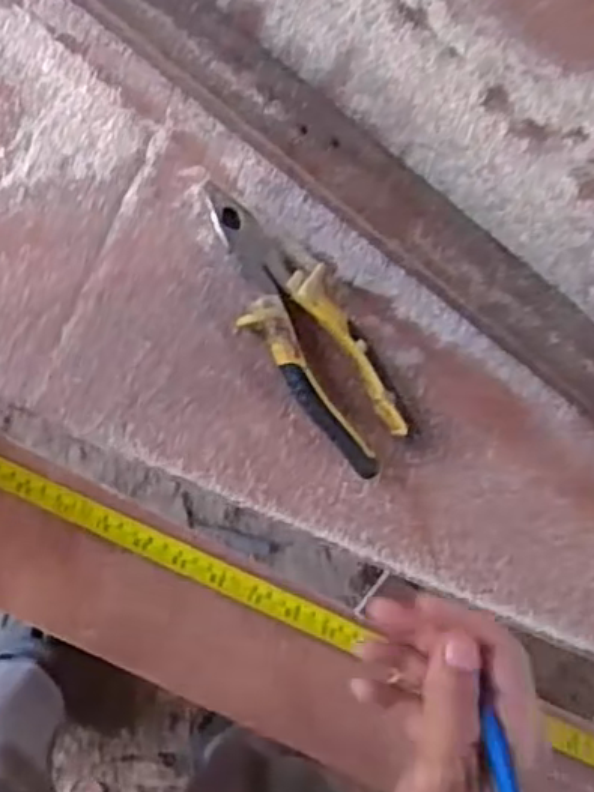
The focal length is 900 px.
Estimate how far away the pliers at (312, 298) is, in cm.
55.6
